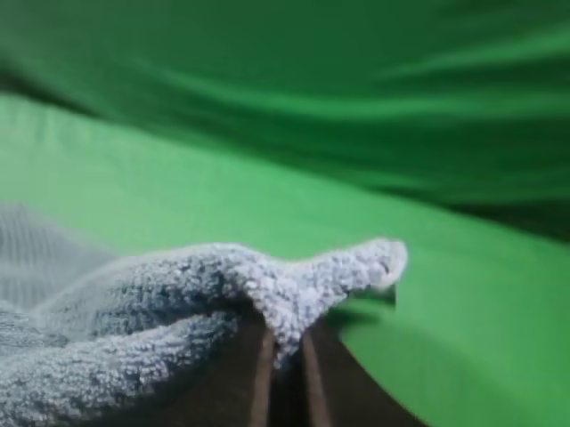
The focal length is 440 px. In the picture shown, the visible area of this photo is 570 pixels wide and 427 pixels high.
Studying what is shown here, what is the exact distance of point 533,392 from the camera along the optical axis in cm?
38.7

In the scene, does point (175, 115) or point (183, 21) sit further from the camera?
point (175, 115)

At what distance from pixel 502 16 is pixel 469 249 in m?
0.23

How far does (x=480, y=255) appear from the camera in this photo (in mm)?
447

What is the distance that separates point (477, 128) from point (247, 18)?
0.779 ft

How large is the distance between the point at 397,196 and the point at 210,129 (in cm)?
23.7

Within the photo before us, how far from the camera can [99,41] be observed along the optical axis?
0.48 meters

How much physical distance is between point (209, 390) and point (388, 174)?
45.3 cm

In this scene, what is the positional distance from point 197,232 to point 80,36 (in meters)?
0.25

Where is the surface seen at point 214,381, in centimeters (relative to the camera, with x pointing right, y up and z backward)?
(-1.2, -3.2, -7.9)

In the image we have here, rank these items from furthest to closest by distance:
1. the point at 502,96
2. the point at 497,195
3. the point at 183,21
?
the point at 497,195, the point at 183,21, the point at 502,96

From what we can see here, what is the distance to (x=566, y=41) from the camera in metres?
0.32

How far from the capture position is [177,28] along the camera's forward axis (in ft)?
1.42

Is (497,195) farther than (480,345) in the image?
Yes

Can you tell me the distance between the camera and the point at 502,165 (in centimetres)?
45.2

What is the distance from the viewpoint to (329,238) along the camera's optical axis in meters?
0.46

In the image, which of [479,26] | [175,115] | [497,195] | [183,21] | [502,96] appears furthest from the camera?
[175,115]

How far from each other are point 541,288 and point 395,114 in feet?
0.72

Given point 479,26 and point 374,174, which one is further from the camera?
point 374,174

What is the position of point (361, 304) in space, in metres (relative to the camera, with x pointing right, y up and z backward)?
(0.075, -0.098, -0.427)

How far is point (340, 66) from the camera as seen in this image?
0.41m

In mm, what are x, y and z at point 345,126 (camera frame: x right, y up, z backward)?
(66, 82, -474)

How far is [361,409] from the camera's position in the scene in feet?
0.23
